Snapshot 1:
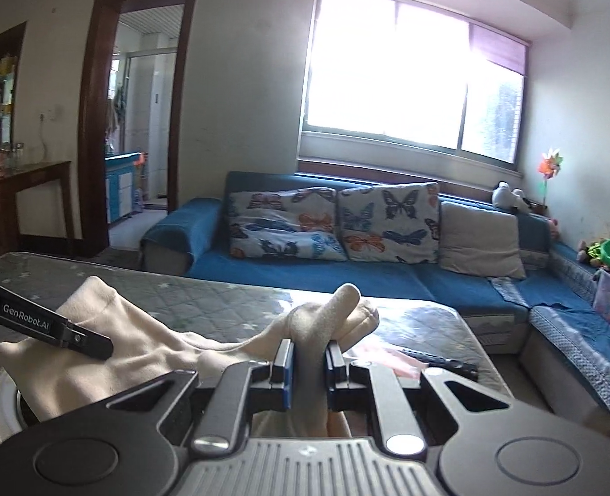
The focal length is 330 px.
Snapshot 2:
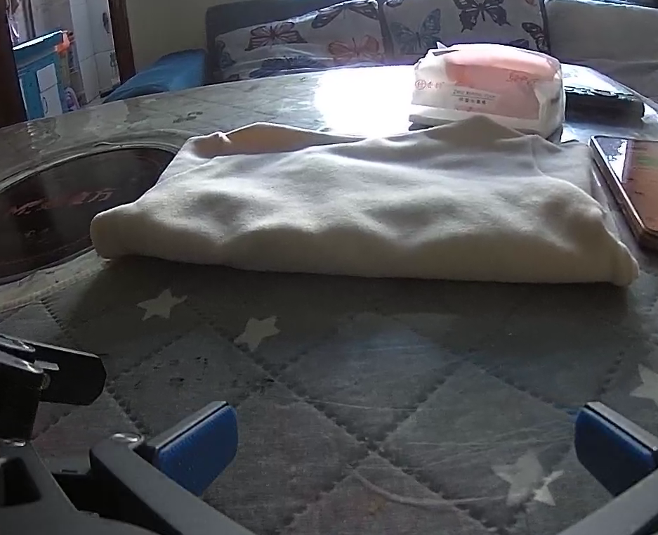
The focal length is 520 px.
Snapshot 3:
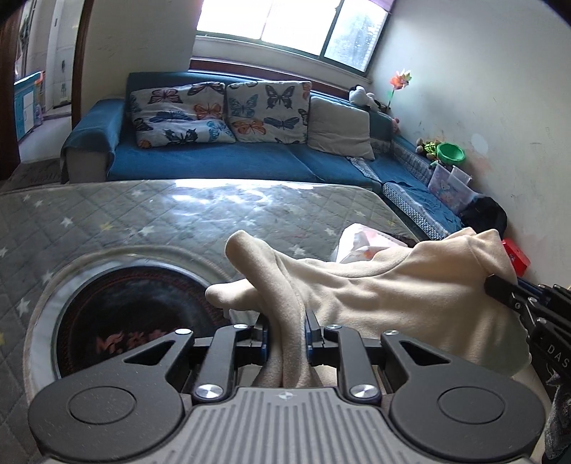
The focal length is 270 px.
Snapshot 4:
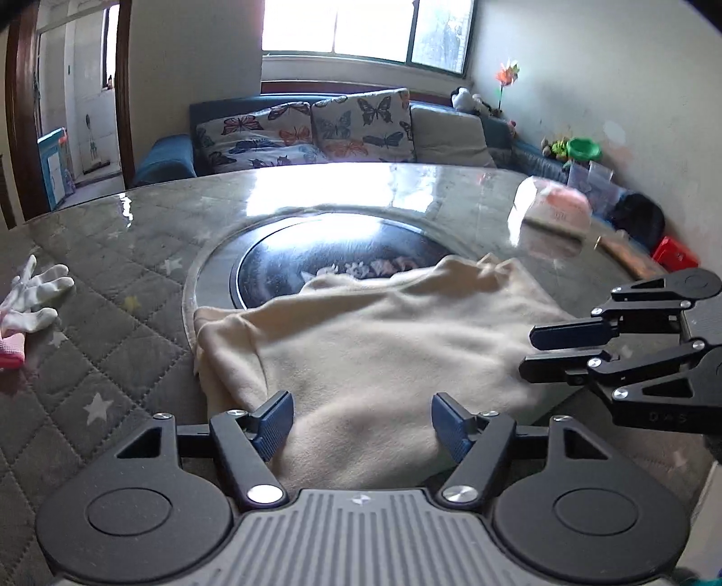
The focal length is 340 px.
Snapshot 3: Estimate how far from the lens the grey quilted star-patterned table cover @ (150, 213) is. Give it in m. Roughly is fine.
0.4 meters
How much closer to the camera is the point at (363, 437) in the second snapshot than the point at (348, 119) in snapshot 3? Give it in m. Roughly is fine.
1.7 meters
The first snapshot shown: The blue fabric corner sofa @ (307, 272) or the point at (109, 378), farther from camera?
the blue fabric corner sofa @ (307, 272)
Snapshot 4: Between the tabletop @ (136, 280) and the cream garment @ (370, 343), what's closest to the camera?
the cream garment
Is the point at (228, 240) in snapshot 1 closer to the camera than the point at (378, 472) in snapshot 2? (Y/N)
N
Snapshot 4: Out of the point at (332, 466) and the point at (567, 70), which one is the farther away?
the point at (567, 70)
